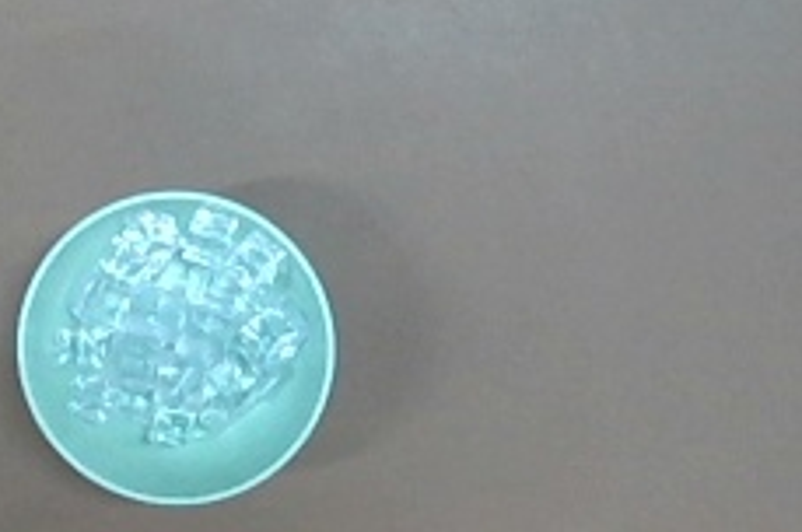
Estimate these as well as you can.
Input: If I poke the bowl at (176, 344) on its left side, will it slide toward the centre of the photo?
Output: yes
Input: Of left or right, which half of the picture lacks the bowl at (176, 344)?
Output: right
